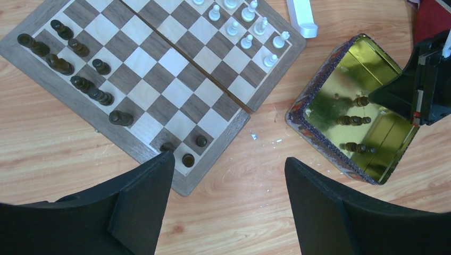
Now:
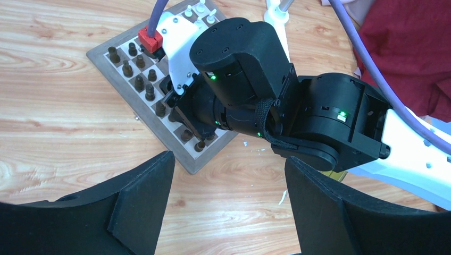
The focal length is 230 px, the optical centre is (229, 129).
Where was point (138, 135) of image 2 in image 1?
[105, 152]
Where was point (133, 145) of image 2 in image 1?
[102, 167]
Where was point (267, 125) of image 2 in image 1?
moved
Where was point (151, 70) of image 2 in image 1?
[95, 61]
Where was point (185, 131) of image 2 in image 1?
[166, 140]
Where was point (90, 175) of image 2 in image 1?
hidden
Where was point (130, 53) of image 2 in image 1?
[62, 37]
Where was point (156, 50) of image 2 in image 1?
moved
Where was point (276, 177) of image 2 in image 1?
hidden
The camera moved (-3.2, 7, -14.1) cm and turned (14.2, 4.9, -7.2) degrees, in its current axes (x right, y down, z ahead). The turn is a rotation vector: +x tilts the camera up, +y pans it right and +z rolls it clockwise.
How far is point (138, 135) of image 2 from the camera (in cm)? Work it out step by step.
In image 1: (105, 152)
Lens distortion: small
Corrected for the turn = (105, 152) rotated by (-14.2, -4.9, 7.2) degrees = (65, 196)
Parallax in x = 65 − 138 = -73 px
Pixels from centre = 65 − 229 = -164 px
Depth = (focal length × move right − pixels from centre × move ahead) / parallax = (230 × (-3.2) − (-164) × (-14.1)) / (-73) = (-736 − 2312.4) / (-73) = -3048.4 / (-73) = 41.8 cm
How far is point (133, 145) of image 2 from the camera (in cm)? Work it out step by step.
In image 1: (102, 167)
Lens distortion: small
Corrected for the turn = (102, 167) rotated by (-14.2, -4.9, 7.2) degrees = (57, 213)
Parallax in x = 57 − 133 = -76 px
Pixels from centre = 57 − 229 = -172 px
Depth = (focal length × move right − pixels from centre × move ahead) / parallax = (230 × (-3.2) − (-172) × (-14.1)) / (-76) = (-736 − 2425.2) / (-76) = -3161.2 / (-76) = 41.6 cm
